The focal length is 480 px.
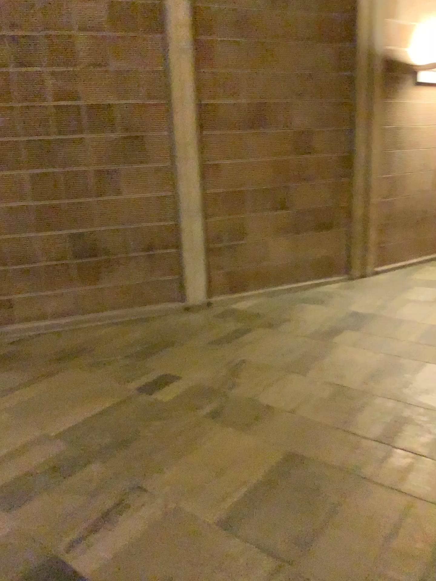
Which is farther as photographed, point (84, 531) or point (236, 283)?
point (236, 283)

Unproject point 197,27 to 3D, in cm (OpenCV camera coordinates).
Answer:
(-17, -219, 413)

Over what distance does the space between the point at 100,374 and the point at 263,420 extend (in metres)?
1.24

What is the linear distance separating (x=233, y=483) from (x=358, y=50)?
4447mm

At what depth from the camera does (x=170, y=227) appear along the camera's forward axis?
440 centimetres

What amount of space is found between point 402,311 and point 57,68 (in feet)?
11.4

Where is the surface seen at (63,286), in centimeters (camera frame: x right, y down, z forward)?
(-133, 2, 421)

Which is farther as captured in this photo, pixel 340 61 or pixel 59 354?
pixel 340 61

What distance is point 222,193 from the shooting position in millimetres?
4566

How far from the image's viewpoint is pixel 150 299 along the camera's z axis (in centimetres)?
451

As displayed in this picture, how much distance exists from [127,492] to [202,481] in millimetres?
325

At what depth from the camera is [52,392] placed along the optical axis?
304 cm

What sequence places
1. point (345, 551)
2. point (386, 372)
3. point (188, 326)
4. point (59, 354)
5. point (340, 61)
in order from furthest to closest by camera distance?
1. point (340, 61)
2. point (188, 326)
3. point (59, 354)
4. point (386, 372)
5. point (345, 551)

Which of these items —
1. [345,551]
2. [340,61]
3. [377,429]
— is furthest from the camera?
[340,61]

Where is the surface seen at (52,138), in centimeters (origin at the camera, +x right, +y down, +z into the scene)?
(-133, -118, 391)

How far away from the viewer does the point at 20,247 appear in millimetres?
4031

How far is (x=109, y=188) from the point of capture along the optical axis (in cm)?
416

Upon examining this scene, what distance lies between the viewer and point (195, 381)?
3100mm

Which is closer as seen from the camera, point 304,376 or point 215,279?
point 304,376

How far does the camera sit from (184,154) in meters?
4.30

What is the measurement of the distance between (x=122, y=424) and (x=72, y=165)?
233cm

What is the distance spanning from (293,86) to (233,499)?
12.8ft

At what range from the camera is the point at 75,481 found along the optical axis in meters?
2.17
